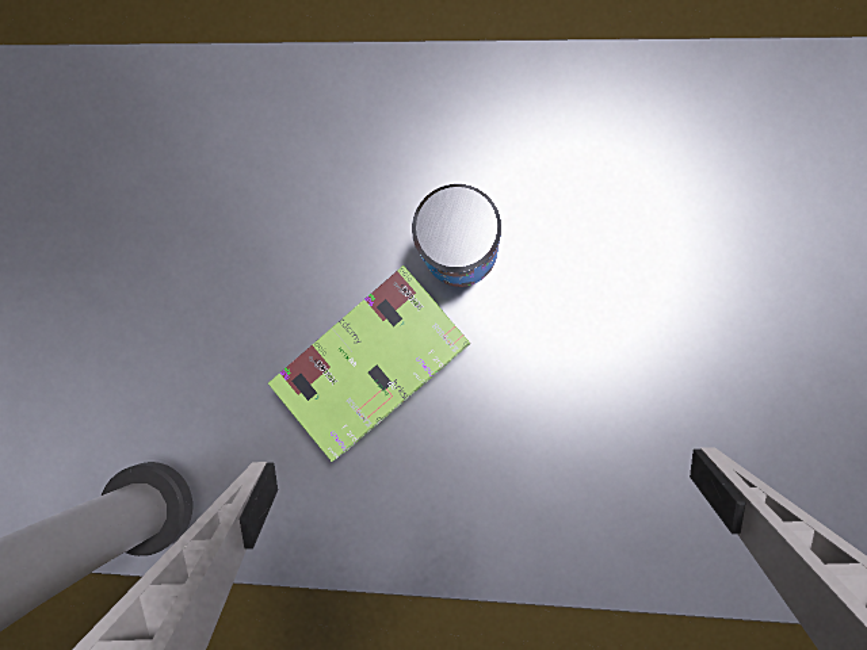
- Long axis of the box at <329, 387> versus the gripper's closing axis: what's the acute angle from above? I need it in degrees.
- roughly 39 degrees
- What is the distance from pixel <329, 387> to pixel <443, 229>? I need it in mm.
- roughly 177 mm
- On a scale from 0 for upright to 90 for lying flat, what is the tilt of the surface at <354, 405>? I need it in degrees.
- roughly 90 degrees
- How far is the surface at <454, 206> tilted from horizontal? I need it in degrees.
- roughly 0 degrees
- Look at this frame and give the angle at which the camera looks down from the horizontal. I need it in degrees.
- roughly 85 degrees
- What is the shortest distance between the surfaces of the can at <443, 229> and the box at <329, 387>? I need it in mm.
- roughly 16 mm
